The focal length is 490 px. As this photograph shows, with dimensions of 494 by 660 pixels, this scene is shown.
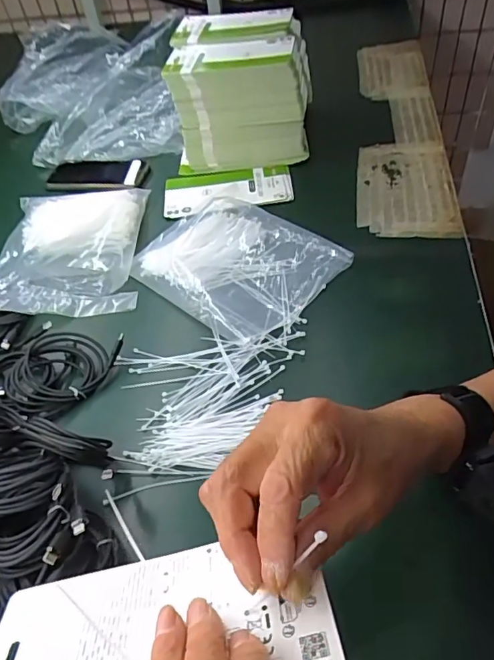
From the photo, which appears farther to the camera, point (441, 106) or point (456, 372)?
point (441, 106)

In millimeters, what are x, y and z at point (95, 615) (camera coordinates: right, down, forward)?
(-81, 153, 250)

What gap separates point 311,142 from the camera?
83.6cm

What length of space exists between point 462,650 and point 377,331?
31.7cm

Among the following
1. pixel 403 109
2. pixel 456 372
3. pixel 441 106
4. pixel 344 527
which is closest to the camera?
pixel 344 527

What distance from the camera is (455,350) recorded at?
1.708 feet

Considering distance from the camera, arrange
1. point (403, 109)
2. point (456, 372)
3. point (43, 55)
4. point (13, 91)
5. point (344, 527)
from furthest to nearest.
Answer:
point (43, 55)
point (13, 91)
point (403, 109)
point (456, 372)
point (344, 527)

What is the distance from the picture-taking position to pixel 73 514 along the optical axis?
0.350 meters

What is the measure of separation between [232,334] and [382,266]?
8.29 inches

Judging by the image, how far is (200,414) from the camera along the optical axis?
0.478 meters

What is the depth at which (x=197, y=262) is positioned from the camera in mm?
631

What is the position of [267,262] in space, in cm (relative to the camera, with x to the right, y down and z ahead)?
(2.5, -8.2, 62.5)

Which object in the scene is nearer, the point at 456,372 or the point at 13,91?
the point at 456,372

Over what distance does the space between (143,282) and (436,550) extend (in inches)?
17.72

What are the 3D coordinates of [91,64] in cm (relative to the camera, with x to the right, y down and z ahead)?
(-31.9, -54.1, 108.5)

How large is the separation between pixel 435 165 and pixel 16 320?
0.608 metres

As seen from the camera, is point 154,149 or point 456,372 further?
point 154,149

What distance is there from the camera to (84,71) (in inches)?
41.64

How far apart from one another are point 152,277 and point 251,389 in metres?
0.223

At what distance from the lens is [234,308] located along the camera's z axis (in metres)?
0.581

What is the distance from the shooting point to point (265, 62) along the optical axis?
0.708 meters

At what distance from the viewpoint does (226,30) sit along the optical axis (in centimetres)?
79.7

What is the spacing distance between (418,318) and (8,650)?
484 mm
